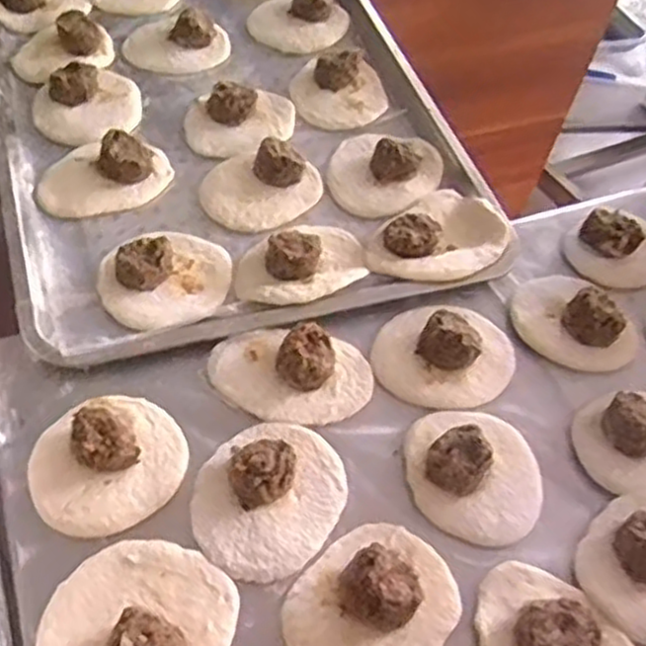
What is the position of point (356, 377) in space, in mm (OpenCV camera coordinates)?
(22, 38, 527)

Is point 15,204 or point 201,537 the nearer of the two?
point 201,537

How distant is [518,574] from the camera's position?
0.46 m

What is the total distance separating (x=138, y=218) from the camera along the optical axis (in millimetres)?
587

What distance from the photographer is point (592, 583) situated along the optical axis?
462mm

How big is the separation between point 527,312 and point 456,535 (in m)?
0.19

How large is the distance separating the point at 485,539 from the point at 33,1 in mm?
629

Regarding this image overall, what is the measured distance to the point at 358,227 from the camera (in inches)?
24.25

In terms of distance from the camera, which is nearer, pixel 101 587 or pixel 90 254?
pixel 101 587

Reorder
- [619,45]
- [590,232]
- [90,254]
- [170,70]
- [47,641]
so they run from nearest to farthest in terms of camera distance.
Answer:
[47,641] → [90,254] → [590,232] → [170,70] → [619,45]

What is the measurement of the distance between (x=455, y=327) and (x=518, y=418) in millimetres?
74

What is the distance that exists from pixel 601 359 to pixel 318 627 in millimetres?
291

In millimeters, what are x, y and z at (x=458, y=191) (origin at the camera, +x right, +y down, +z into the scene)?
(113, -112, 642)

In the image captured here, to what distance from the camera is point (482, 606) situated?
44.7cm

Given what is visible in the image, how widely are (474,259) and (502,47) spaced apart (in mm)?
670

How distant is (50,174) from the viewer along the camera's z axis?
588 mm

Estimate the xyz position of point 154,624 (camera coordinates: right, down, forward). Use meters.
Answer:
(-0.089, 0.158, 0.386)

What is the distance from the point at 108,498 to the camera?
1.439 ft

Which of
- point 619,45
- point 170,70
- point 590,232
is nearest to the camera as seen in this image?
point 590,232

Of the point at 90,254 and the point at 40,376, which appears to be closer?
the point at 40,376

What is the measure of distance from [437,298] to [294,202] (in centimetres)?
14.1

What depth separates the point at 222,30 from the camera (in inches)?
28.45

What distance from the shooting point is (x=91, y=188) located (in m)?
0.58
